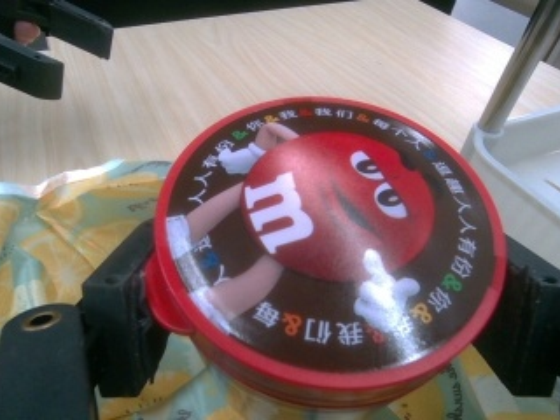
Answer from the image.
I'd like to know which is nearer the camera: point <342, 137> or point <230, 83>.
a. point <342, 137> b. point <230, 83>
a
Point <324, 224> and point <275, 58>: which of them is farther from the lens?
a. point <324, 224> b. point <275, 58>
b
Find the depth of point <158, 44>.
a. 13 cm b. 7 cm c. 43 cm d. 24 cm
c
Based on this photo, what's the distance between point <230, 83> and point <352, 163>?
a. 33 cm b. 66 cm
a
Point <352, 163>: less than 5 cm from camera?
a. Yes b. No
b
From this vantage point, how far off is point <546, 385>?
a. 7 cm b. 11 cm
a
